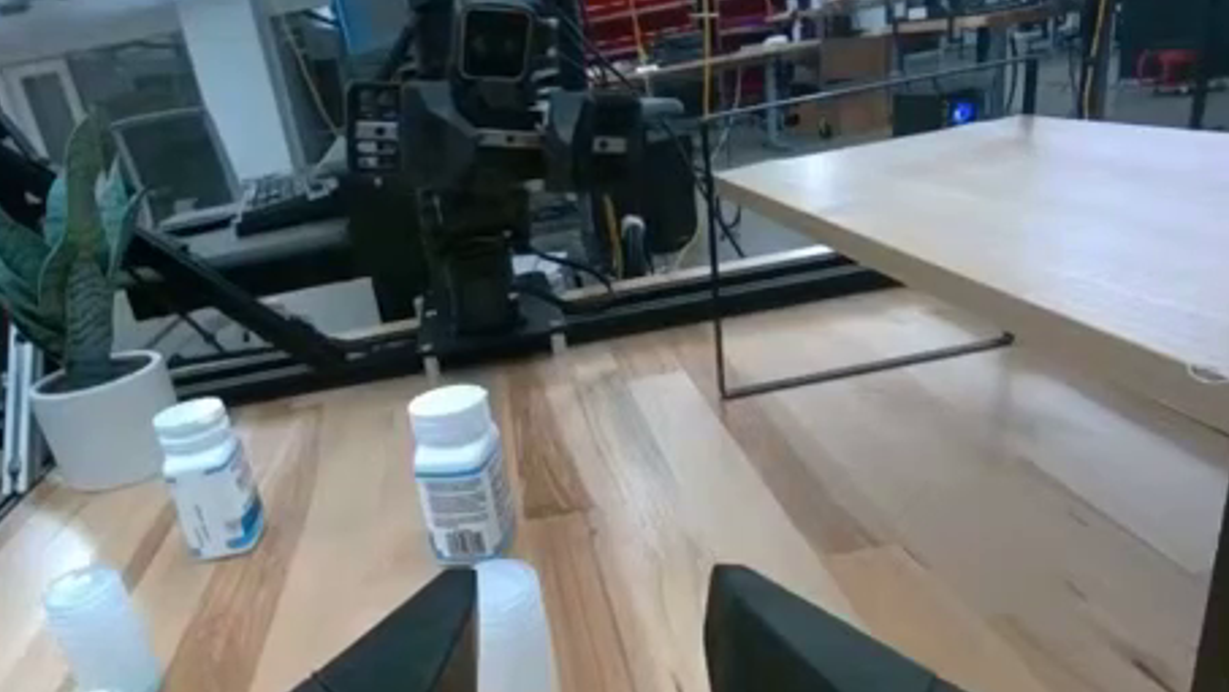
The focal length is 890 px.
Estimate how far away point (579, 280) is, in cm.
84.1
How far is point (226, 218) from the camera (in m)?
1.316
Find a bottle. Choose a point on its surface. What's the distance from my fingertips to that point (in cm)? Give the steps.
Where the fingertips would meet: at (595, 607), depth ~ 10.9 cm
Bottle: at (210, 478), depth ~ 48.8 cm
Ahead = object depth - fingertip depth = 48.8 - 10.9 = 37.9 cm
Right of the fingertips ~ -17.6 cm
Down from the fingertips ~ -0.6 cm
Total distance = sqrt(ahead**2 + right**2 + down**2) = sqrt(37.9**2 + (-17.6)**2 + (-0.6)**2) = 41.8 cm
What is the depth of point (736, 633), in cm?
9.2
